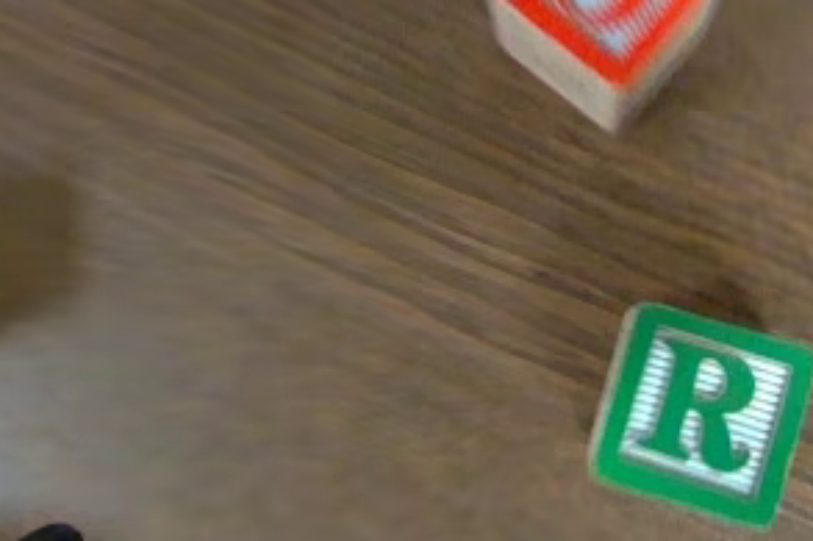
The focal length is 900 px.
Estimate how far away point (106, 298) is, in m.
0.188
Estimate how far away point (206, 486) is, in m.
0.182
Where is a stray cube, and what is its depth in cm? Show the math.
Position in the image: (697, 431)
Edge pixels: (604, 388), (797, 440)
Size in the image = √((797 - 604)² + (440 - 388)²) = 200 px
Real size ≈ 3.2 cm
Distance from the camera = focal length × real size / size in the image = 900 × 3.2 / 200 = 14.4 cm
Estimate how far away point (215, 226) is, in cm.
18.8
